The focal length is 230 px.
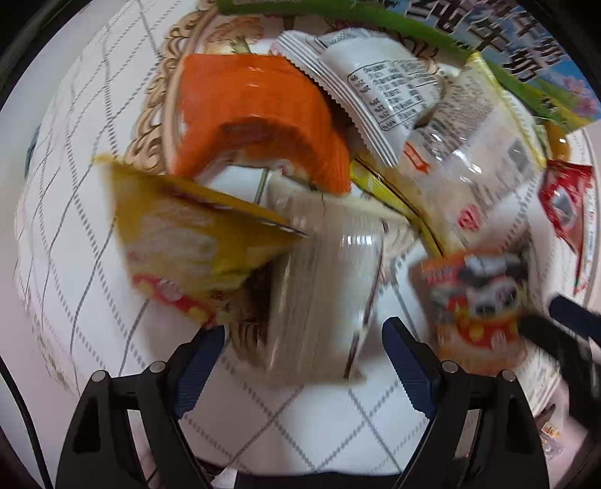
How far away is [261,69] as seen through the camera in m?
0.082

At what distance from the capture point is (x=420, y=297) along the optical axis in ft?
0.410

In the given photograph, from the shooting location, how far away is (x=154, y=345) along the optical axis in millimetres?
135

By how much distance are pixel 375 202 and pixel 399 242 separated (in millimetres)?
25

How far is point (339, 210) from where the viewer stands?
109 millimetres

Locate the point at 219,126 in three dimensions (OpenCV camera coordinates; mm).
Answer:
(-34, -54, 83)

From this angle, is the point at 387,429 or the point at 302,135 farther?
the point at 387,429

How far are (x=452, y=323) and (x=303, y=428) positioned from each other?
0.449 ft

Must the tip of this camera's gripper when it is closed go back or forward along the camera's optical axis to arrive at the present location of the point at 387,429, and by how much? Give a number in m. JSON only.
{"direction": "forward", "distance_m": 0.026}

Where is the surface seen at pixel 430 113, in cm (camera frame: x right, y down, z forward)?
(7.6, -8.3, 10.1)

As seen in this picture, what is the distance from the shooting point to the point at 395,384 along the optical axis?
150mm

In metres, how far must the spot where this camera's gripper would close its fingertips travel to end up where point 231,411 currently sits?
0.101

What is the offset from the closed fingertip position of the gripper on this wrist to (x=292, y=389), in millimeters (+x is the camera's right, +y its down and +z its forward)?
(-5, 61, 14)

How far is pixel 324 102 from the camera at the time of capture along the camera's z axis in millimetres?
96

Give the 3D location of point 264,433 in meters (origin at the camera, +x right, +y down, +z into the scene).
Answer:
(-0.030, 0.146, 0.147)

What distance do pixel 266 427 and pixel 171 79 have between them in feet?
0.871

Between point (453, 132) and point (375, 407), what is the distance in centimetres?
20.4

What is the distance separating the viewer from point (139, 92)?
107 mm

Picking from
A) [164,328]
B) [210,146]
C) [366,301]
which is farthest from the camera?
[164,328]

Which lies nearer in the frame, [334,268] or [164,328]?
[334,268]

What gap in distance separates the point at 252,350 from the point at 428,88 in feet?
0.617

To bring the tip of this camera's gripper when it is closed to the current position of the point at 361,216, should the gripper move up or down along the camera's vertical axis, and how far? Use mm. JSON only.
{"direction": "up", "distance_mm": 54}

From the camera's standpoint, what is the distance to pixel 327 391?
0.147m

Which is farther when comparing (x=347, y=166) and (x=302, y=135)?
(x=347, y=166)

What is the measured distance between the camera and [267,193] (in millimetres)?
116

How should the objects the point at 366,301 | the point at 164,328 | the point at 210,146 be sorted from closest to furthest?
1. the point at 210,146
2. the point at 366,301
3. the point at 164,328
